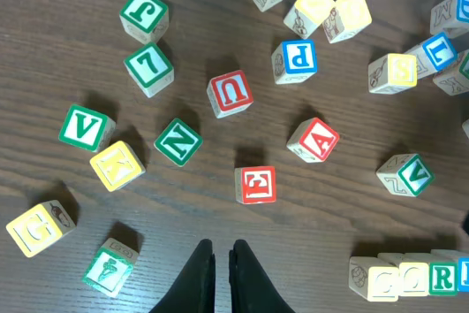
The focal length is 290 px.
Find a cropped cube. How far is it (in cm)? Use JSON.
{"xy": [109, 271], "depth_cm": 21.9}
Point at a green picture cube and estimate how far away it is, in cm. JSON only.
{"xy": [89, 126], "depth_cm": 22.3}
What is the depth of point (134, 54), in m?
0.231
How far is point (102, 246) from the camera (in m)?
0.224
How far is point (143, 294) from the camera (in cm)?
25.1
